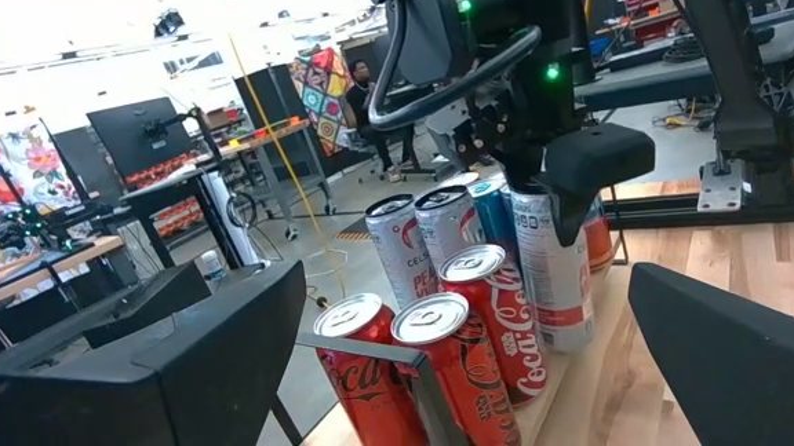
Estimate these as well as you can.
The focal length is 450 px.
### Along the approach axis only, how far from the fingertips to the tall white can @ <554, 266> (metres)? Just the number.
0.242

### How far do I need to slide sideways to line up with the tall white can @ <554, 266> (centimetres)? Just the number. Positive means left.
-9.6

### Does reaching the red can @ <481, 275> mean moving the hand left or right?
right

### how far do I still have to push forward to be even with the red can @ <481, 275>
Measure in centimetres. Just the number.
19.2

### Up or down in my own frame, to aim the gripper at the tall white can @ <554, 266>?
down

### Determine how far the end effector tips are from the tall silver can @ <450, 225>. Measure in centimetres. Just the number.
29.7

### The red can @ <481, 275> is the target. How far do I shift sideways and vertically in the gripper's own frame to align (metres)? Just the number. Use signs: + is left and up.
(-0.028, -0.106)

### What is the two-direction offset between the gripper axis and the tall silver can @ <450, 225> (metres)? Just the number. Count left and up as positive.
(-0.008, -0.103)

